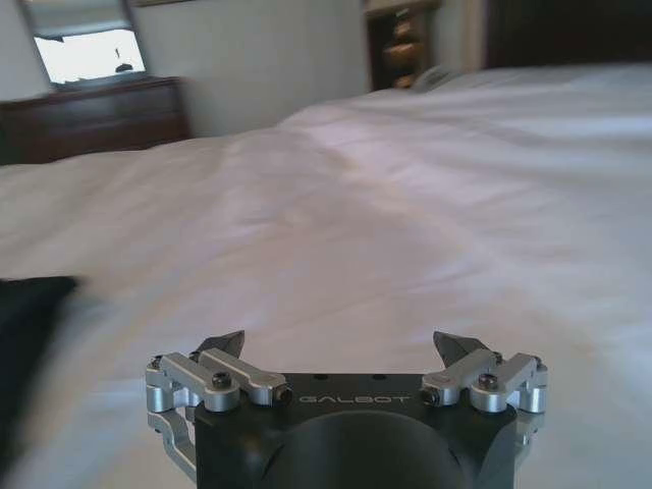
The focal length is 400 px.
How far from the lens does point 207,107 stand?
3.338 meters

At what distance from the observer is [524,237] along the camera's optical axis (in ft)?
1.101

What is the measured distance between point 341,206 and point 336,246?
19.2cm

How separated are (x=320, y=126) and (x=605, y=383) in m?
0.932

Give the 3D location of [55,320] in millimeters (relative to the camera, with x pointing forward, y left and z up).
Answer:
(409, 275, -75)

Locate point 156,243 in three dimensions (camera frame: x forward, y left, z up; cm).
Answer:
(56.6, 23.5, 0.5)

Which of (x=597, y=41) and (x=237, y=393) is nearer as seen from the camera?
(x=237, y=393)

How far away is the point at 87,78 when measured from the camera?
9.947ft

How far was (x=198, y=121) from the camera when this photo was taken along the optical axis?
11.035 feet

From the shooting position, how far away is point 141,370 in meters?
0.323

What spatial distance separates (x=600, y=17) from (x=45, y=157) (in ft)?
10.455

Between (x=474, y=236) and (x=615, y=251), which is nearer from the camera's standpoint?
(x=615, y=251)

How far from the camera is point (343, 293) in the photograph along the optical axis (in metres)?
0.371

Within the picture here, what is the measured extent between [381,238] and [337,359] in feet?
0.623

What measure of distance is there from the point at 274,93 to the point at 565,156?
3326 mm

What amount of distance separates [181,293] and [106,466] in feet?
0.645

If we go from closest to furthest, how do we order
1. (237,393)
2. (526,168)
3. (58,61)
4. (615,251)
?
(237,393) < (615,251) < (526,168) < (58,61)

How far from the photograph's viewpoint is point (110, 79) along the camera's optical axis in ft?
10.084

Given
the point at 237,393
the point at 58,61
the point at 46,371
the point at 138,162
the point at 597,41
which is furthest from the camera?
the point at 58,61

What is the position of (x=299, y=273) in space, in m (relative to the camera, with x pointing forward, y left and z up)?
(0.410, 0.023, -0.026)

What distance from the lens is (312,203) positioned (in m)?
0.642

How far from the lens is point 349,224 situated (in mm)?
509

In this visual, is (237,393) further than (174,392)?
No
